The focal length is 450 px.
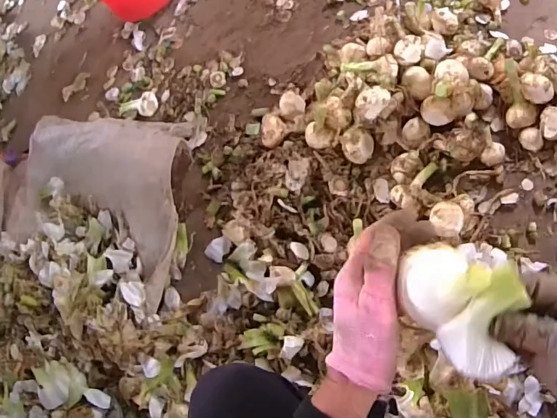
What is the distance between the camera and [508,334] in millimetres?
266

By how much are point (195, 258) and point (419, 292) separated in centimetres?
64.3

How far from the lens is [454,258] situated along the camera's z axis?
29.2cm

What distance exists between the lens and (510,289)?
249 mm

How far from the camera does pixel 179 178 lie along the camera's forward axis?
3.066 feet

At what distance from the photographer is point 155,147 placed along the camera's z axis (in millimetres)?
847

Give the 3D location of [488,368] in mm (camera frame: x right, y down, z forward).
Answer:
(131, 113, 263)

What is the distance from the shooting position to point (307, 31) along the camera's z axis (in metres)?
0.962

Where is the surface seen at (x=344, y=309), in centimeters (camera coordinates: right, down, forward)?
(4.4, 7.3, 31.5)

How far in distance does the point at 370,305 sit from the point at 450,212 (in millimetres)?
408

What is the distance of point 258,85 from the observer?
0.946 m

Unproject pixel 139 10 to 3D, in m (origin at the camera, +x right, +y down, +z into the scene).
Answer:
(-0.423, -0.508, 1.111)

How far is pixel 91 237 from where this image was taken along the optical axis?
2.980 feet

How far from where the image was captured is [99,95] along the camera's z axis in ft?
3.659
